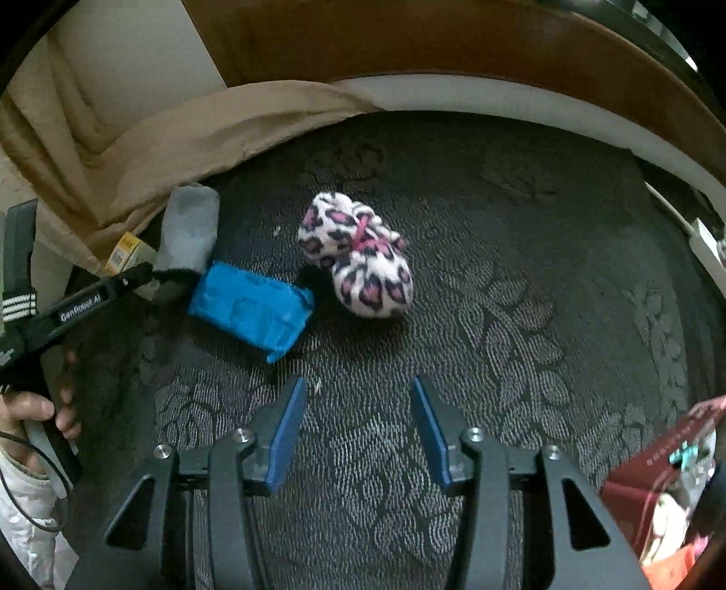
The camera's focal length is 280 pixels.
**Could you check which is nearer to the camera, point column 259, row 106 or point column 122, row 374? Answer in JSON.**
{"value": "point column 122, row 374"}

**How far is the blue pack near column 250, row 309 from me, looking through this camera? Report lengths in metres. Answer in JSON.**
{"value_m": 0.170}

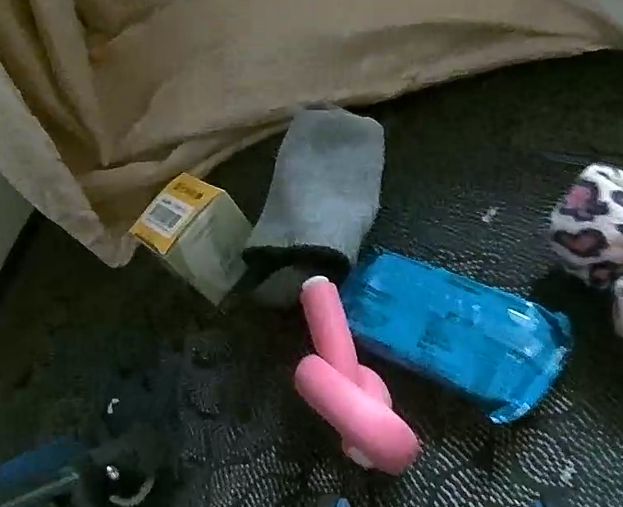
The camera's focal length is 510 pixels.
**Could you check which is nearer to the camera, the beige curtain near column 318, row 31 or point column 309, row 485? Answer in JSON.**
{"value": "point column 309, row 485"}

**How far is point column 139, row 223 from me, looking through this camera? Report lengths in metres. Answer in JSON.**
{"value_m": 0.257}

